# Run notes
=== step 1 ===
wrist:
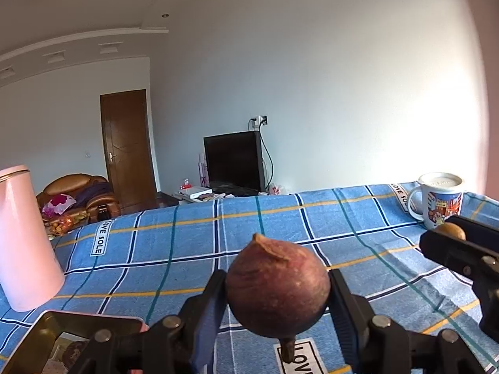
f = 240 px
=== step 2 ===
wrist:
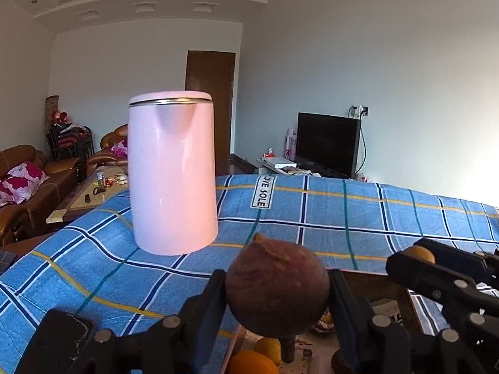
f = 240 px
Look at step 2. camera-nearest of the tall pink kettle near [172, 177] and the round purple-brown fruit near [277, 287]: The round purple-brown fruit.
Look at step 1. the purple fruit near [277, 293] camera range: 3.4 inches.
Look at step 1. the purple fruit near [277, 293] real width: 1.7 inches.
